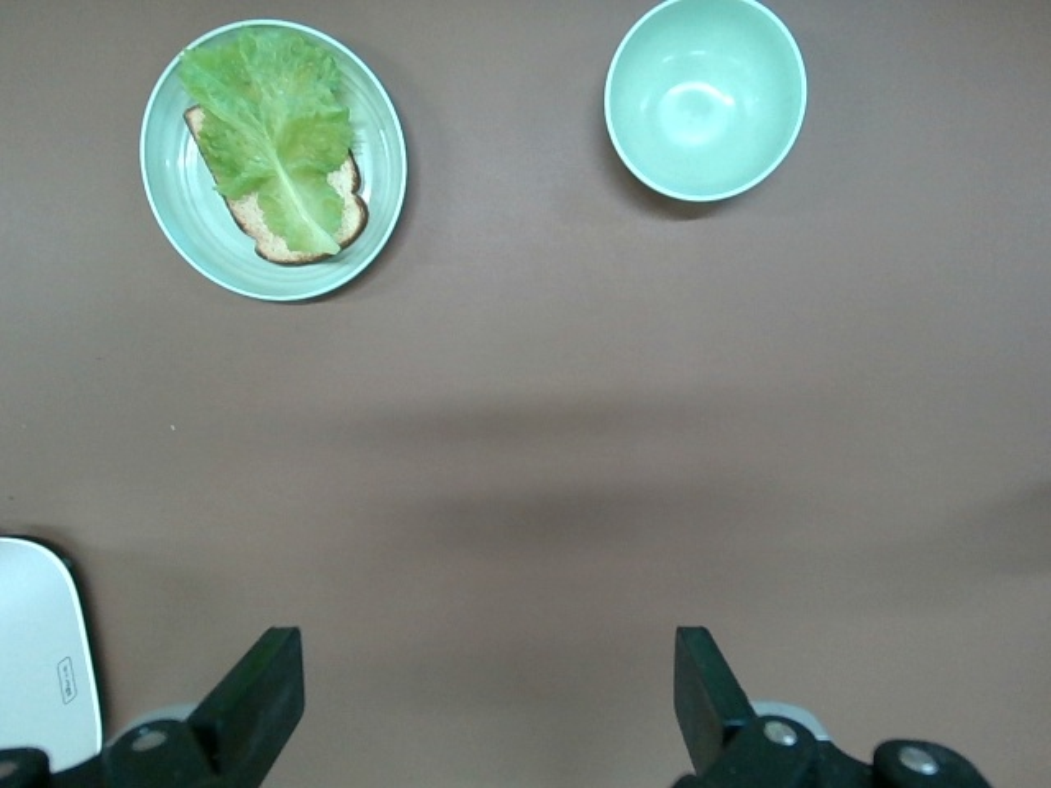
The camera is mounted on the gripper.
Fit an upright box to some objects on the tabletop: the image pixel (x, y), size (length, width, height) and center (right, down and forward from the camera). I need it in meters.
mint green plate: [181, 194], [0.200, 0.199, 0.022], [-0.191, -0.175, 0.488] m

